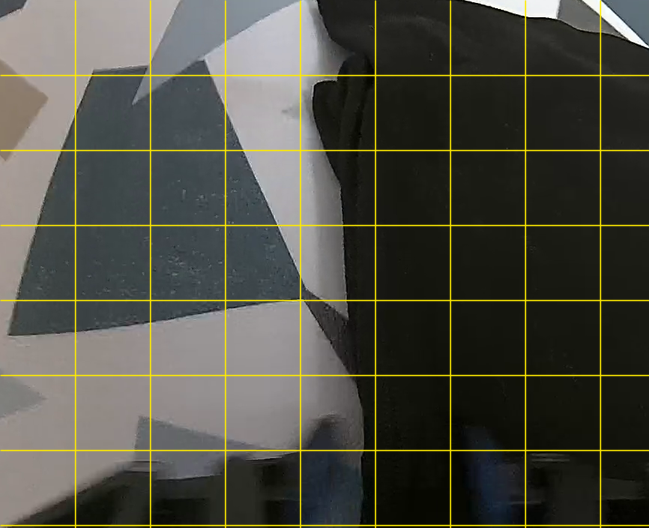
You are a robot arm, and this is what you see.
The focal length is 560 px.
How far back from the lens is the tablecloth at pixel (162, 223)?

203 millimetres

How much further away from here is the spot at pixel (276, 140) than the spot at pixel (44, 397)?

57 millimetres

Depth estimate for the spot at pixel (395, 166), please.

196 millimetres

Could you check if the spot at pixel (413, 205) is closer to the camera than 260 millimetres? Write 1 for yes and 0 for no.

1

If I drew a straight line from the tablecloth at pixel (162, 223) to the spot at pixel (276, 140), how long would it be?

57 millimetres

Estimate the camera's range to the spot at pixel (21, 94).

229 millimetres

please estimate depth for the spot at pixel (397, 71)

214 millimetres

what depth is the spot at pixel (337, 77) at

245 millimetres

